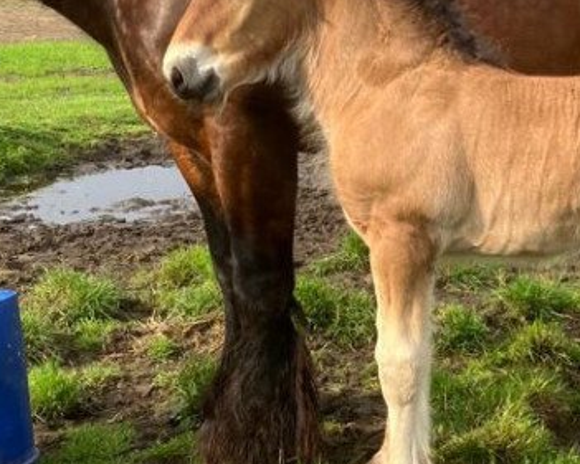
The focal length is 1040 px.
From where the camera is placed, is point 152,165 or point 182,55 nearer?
point 182,55

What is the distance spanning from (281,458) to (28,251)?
3269mm

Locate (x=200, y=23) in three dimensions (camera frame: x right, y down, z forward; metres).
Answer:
(-0.25, -0.59, 2.97)

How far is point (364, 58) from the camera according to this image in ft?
10.2

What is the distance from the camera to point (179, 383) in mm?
4457

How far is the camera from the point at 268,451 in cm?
371

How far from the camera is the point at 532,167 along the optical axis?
289cm

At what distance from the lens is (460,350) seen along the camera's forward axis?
4.77 metres

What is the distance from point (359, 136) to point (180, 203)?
485 cm

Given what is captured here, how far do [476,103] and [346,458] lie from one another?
155 centimetres

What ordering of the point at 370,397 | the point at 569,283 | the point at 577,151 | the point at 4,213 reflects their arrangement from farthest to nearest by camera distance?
the point at 4,213, the point at 569,283, the point at 370,397, the point at 577,151

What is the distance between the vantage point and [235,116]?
3422mm

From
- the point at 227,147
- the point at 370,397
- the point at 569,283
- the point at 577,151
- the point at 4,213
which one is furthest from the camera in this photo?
the point at 4,213

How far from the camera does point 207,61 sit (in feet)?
9.69

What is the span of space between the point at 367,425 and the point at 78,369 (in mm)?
1442

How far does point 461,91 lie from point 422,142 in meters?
0.21

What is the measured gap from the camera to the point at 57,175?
29.0 ft

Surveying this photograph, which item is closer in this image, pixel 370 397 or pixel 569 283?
pixel 370 397

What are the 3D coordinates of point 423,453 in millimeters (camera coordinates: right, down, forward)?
(407, 673, 3160)

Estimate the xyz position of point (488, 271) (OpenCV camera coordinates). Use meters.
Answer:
(1.10, 0.22, 5.72)

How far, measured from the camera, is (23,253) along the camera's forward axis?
6.45 m

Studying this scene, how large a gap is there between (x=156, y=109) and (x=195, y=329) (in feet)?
5.82

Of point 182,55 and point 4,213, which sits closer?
point 182,55
